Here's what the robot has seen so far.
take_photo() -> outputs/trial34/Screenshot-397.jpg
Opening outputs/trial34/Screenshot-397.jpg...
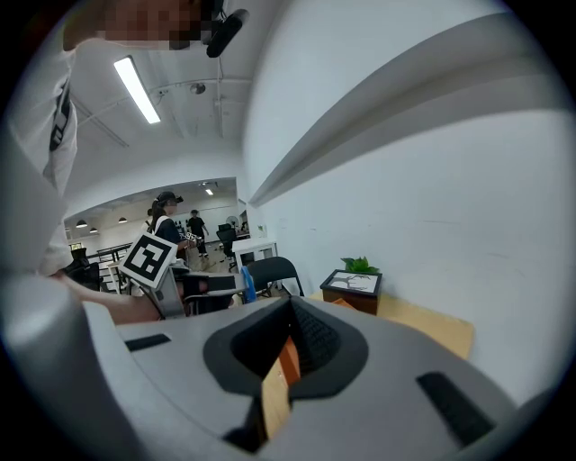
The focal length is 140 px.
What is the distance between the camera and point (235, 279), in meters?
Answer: about 0.199m
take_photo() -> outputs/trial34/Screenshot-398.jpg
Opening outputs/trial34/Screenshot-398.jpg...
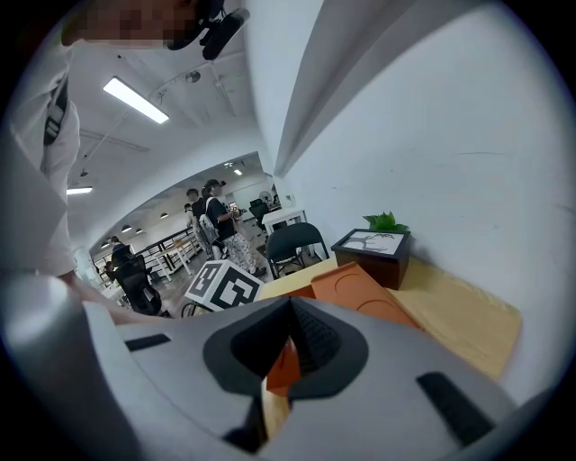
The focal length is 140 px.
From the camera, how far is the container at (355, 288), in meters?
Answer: about 0.281m
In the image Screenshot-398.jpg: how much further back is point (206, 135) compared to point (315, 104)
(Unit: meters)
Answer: about 1.964m
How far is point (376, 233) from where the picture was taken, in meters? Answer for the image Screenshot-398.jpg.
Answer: about 0.407m
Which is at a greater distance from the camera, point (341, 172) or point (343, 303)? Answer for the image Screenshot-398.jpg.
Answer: point (341, 172)
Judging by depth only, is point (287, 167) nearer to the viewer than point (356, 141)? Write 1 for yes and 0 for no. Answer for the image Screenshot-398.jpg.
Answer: 0
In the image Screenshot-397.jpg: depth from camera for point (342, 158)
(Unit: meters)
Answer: about 0.607m
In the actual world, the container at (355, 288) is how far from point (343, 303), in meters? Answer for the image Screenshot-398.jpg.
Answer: about 0.049m
